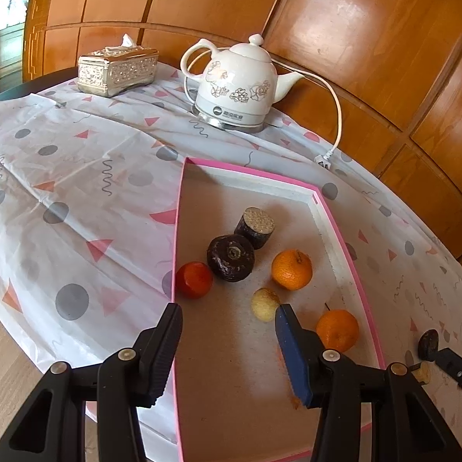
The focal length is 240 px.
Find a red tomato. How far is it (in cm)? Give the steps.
Location: (194, 279)
Endpoints: (193, 299), (195, 262)
Size in the image = √((195 − 193)² + (299 − 262)²) = 37 px
Physical size ≈ 2.8 cm
Depth = focal length × physical size / size in the image = 240 × 2.8 / 37 = 18.2 cm
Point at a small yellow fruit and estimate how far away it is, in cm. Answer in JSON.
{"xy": [265, 304], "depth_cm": 18.2}
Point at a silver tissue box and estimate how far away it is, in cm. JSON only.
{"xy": [117, 71], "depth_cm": 35.5}
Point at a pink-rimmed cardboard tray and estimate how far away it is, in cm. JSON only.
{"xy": [321, 233], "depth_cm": 29.0}
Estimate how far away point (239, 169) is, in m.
0.283
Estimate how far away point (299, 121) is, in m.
0.479
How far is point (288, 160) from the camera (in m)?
0.347
